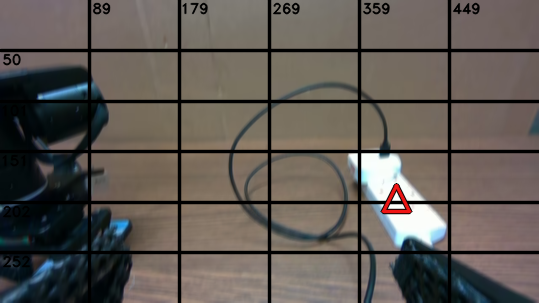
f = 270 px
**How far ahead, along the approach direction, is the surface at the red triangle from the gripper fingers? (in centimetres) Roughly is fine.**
24

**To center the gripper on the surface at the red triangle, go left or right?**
right

